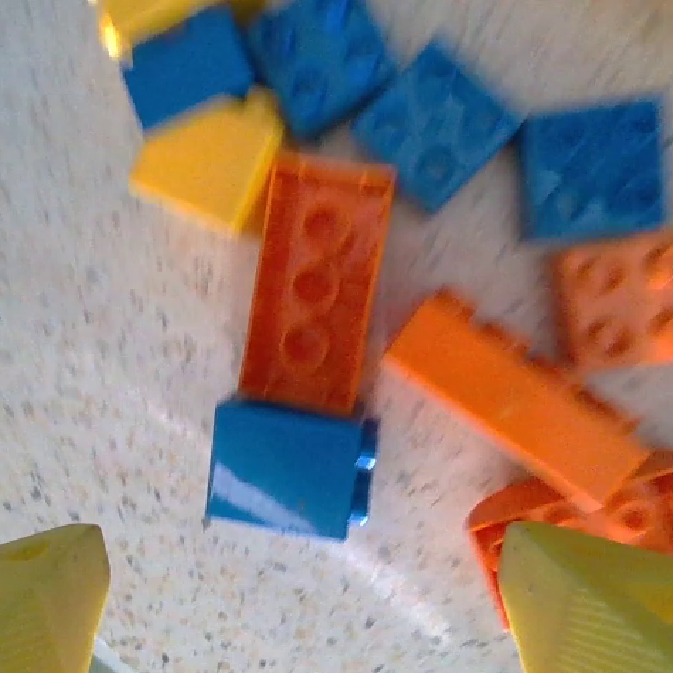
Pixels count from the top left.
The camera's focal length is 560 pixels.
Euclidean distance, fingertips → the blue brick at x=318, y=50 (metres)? 0.120 metres.
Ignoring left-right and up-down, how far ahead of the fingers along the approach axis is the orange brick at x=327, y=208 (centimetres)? 7.7 centimetres.
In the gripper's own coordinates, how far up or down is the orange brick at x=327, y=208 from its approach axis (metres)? 0.040 metres up.
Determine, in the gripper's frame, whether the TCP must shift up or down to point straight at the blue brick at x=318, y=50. Up.
